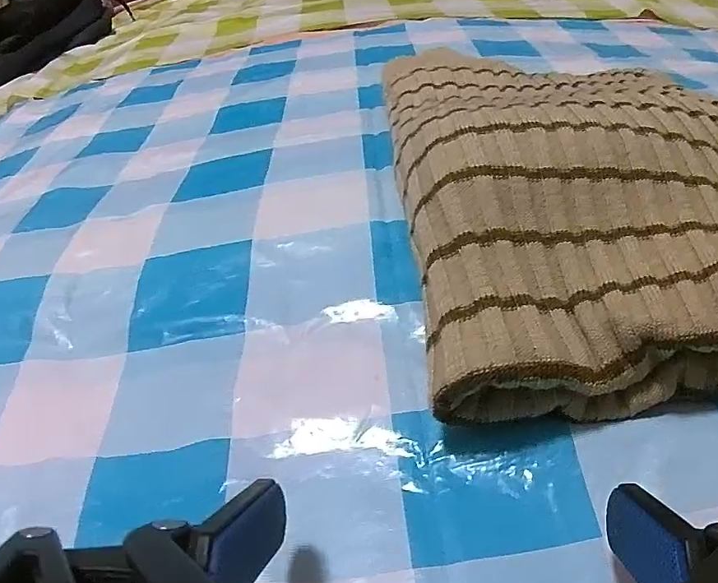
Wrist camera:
the glossy blue-and-white checked plastic cover at <110, 270> depth (from camera): 290 millimetres
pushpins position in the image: No pushpins in view
spatial distance the point at <671, 131> to the point at <360, 139>: 196 millimetres
